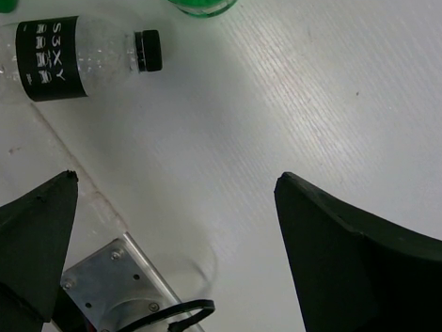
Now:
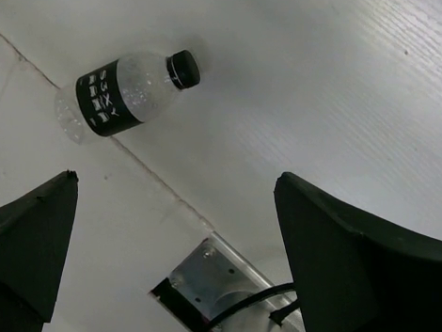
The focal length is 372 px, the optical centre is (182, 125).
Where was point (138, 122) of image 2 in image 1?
[83, 94]
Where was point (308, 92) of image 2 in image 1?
[265, 108]
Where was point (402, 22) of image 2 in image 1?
[362, 66]
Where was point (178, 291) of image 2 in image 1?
[68, 294]
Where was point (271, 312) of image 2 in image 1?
[170, 323]
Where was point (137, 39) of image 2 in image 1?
[99, 2]
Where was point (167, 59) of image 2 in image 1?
[136, 34]
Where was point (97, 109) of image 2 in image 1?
[39, 65]
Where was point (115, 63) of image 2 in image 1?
[73, 19]
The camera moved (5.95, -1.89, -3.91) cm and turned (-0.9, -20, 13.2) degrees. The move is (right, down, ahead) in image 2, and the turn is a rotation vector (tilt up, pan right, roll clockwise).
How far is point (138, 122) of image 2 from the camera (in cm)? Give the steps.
In image 1: (83, 94)
Lens distortion: small
Without the rotation = (83, 94) rotated by (0.9, 20, -13.2) degrees = (209, 97)
Parallax in x = 209 - 138 = 71 px
Pixels from centre = 209 - 182 = 27 px
Depth = (focal length · move right - pixels from centre · move ahead) / parallax = (372 · 5.95 - 27 · (-3.91)) / 71 = (2213.4 - (-105.57)) / 71 = 2318.97 / 71 = 32.7 cm
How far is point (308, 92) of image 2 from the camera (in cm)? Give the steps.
In image 1: (265, 108)
Lens distortion: small
Without the rotation = (265, 108) rotated by (0.9, 20, -13.2) degrees = (410, 61)
Parallax in x = 410 - 308 = 102 px
Pixels from centre = 410 - 182 = 228 px
Depth = (focal length · move right - pixels from centre · move ahead) / parallax = (372 · 5.95 - 228 · (-3.91)) / 102 = (2213.4 - (-891.48)) / 102 = 3104.88 / 102 = 30.4 cm
